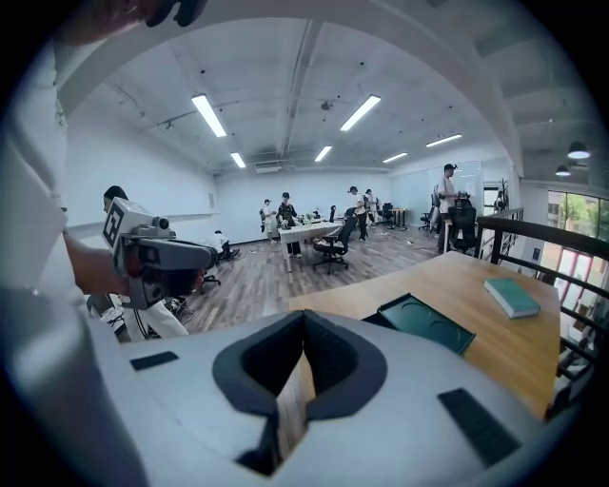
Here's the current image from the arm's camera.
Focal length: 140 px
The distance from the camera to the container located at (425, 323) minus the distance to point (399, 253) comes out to -2.50 meters.
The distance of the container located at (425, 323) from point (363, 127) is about 5.17 meters.
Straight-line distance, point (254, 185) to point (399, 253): 5.19 meters.
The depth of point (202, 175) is 3.88 meters.
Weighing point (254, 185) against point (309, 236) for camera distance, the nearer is point (309, 236).
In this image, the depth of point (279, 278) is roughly 2.46 meters.
